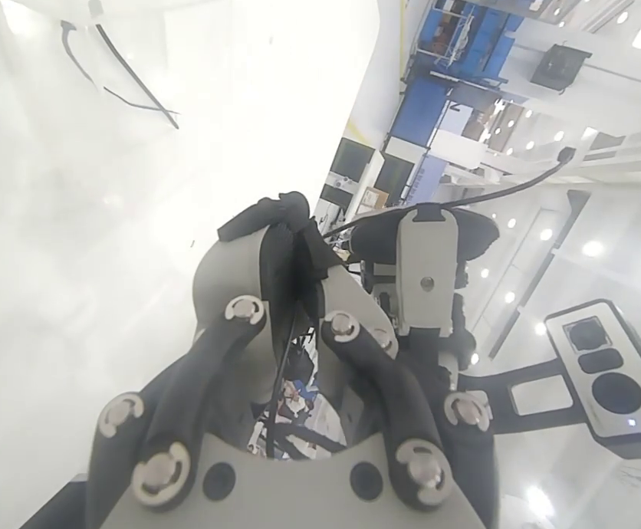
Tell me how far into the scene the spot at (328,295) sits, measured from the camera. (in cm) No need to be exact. ~11 centimeters
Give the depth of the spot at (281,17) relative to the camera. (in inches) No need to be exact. ~12 inches
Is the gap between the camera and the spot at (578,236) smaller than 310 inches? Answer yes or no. Yes
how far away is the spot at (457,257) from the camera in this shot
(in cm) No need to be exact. ~15 centimeters
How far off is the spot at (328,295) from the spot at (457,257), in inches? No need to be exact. ~3 inches
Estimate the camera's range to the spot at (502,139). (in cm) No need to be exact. ~600 centimeters
